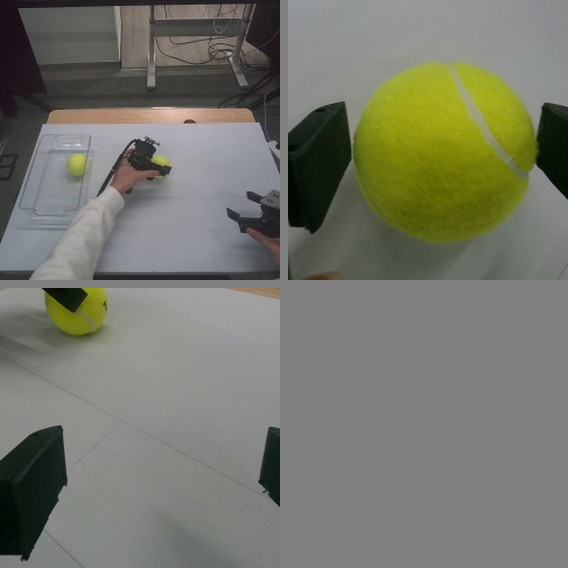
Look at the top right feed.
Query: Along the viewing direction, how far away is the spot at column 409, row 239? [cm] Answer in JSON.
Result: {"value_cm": 11.6}
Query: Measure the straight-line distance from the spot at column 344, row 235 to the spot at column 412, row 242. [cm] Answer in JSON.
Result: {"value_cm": 3.0}
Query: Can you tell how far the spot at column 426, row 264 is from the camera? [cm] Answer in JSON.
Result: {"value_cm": 11.4}
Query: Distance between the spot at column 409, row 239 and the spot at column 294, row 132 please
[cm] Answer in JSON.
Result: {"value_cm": 7.0}
